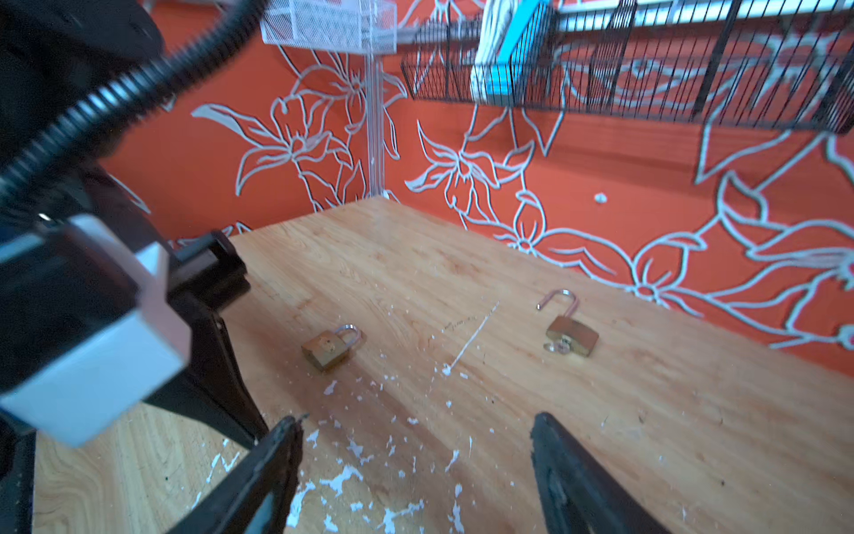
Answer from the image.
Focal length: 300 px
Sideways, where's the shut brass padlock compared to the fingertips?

I'd say 10.6 centimeters left.

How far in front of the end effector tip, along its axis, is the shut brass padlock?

Around 22.9 centimeters forward.

